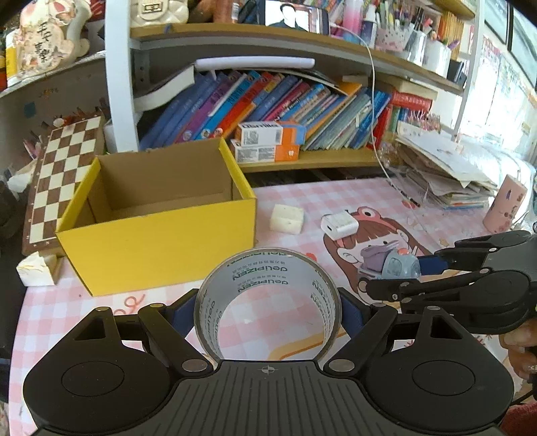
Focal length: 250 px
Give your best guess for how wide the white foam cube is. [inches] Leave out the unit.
2.1
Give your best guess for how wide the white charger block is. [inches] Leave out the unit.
2.4
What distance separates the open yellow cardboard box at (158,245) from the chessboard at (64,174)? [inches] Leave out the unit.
10.5
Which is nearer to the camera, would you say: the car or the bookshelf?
car
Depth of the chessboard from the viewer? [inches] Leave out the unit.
12.7
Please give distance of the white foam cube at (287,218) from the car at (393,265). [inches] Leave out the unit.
8.9
